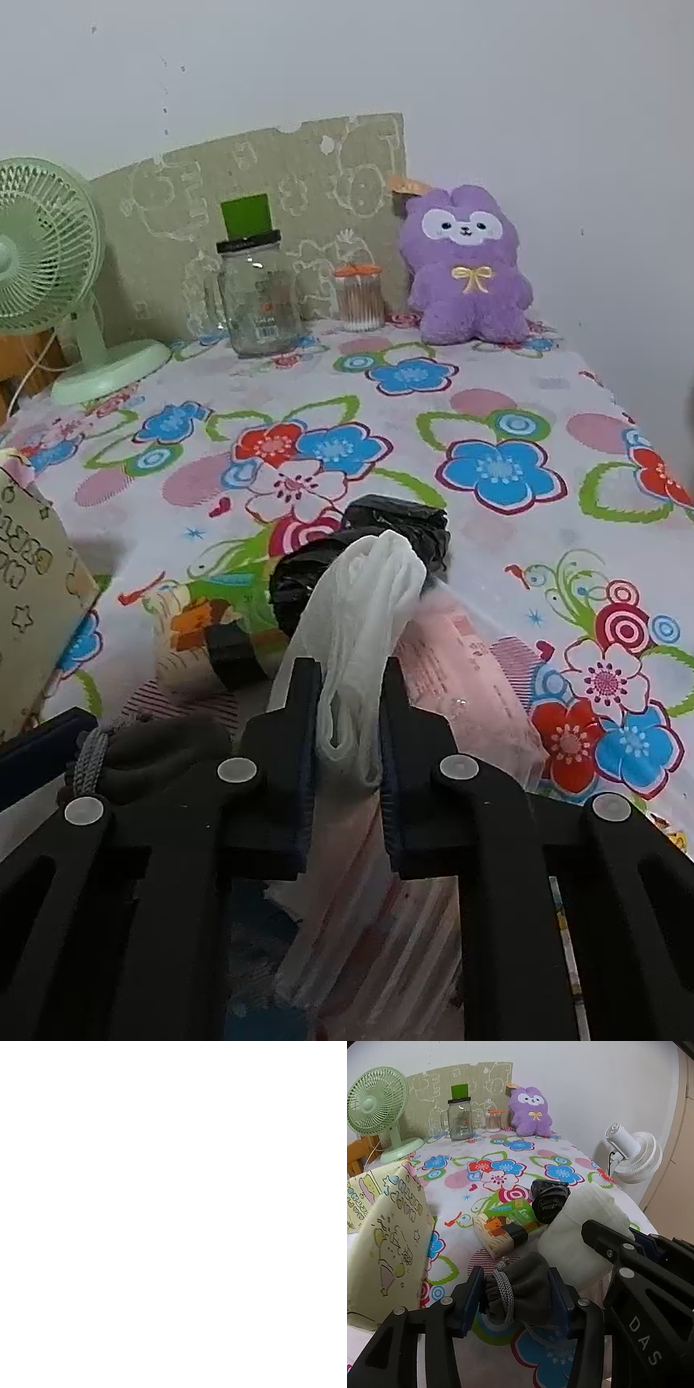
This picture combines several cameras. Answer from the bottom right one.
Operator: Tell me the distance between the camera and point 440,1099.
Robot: 44.4 centimeters
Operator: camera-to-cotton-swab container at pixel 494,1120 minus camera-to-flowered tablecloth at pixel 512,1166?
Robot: 17.3 centimeters
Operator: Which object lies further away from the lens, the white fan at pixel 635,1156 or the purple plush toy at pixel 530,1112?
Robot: the white fan
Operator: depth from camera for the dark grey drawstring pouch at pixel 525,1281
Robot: 10.6 centimeters
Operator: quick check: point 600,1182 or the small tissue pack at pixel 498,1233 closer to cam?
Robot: the small tissue pack at pixel 498,1233
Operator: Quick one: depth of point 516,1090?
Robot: 46.5 centimeters
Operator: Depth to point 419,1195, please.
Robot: 15.2 centimeters
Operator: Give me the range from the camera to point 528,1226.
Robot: 17.6 centimeters
